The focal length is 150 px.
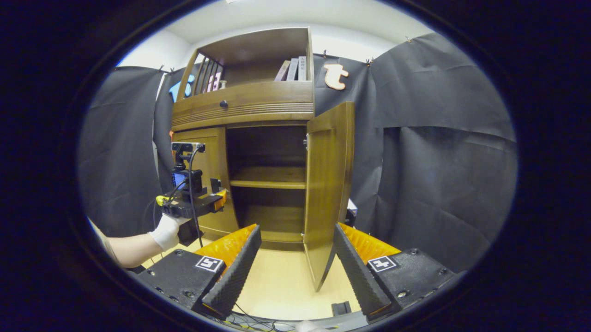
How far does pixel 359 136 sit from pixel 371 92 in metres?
0.450

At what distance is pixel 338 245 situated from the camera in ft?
0.403

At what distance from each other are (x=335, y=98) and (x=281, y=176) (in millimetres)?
793

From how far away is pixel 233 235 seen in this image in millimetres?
114

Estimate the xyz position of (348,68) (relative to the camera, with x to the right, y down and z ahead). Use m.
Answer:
(0.422, -0.937, 0.886)

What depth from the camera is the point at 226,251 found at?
0.086m

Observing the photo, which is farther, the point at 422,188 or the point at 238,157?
the point at 238,157

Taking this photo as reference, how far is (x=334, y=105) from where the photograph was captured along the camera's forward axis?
0.941 metres

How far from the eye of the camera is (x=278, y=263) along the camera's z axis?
0.497 metres

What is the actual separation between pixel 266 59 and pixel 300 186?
2.953ft

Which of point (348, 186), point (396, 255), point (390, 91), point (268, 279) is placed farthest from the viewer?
point (390, 91)

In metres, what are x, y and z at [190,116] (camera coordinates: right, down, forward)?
(-0.397, -0.225, 0.411)

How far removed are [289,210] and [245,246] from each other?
72.2 cm

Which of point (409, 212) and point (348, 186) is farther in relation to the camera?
point (409, 212)

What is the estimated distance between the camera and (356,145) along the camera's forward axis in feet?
3.344

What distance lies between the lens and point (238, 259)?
0.080 m

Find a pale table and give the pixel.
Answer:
(281,286)

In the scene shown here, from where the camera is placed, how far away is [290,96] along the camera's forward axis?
15.65 inches
